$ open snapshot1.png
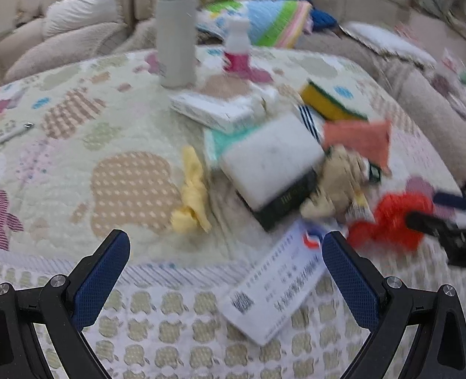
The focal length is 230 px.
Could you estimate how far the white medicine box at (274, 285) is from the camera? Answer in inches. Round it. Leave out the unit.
6
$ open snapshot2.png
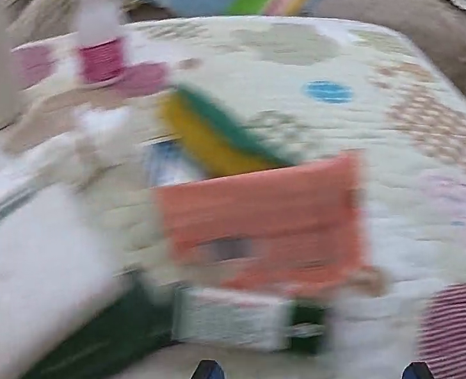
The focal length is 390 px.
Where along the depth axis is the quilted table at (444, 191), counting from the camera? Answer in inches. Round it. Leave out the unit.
11
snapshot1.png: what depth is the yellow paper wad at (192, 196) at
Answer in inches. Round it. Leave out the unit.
8
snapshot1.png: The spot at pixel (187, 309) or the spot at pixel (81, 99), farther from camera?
spot at pixel (81, 99)
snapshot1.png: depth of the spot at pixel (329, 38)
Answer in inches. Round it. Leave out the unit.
38
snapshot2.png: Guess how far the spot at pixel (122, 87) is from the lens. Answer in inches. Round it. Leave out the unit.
14
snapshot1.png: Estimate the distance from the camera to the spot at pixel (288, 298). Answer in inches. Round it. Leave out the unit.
6
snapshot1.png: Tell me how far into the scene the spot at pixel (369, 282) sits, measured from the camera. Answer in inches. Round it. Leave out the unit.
3
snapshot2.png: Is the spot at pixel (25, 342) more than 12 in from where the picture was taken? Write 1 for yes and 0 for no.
0
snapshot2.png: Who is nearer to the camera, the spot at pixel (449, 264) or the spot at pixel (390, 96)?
spot at pixel (449, 264)
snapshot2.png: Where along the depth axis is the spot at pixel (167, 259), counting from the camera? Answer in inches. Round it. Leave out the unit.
9
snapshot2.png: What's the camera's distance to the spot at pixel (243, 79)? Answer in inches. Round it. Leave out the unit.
14
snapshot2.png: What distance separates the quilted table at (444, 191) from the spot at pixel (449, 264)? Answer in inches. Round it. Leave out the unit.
3
